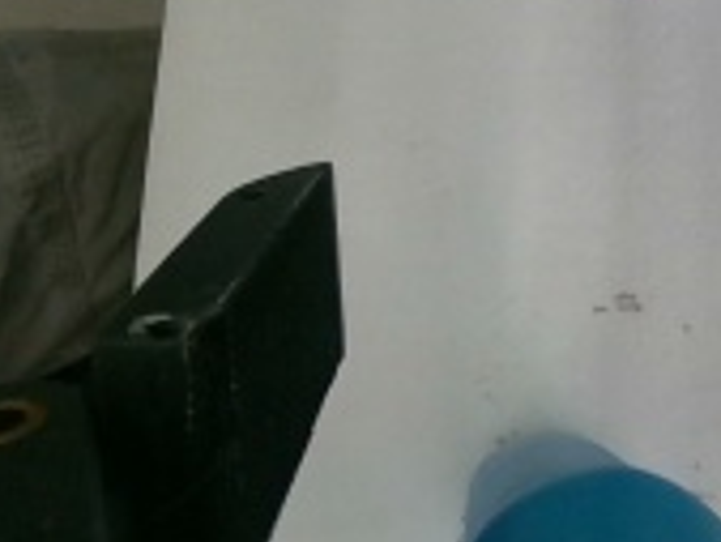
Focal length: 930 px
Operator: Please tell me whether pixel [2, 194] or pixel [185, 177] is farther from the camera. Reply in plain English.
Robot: Pixel [2, 194] is further.
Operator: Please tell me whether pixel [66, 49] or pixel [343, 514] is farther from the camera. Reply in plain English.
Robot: Pixel [66, 49] is further.
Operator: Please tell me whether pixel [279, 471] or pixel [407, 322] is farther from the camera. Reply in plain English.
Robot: Pixel [407, 322] is further.
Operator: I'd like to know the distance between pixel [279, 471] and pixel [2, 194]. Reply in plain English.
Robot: I'd say 38.1 cm.
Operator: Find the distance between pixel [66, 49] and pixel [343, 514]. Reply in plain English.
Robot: 28.6 cm or so.
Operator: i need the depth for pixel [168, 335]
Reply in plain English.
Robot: That's 7.4 cm.
